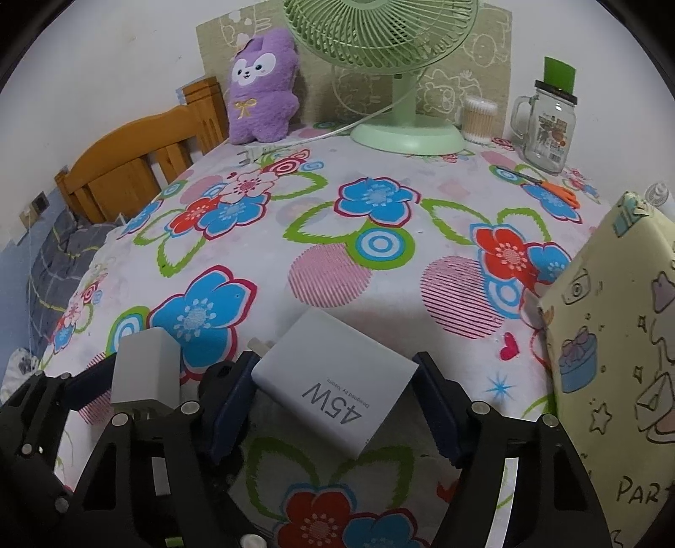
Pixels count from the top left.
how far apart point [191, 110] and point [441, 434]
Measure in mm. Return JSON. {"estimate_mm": 618}
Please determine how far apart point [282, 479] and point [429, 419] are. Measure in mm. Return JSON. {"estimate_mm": 69}
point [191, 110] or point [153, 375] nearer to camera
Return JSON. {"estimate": "point [153, 375]"}
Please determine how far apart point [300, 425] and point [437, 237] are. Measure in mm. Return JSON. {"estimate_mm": 156}
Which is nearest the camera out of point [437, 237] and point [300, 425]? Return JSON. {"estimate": "point [300, 425]"}
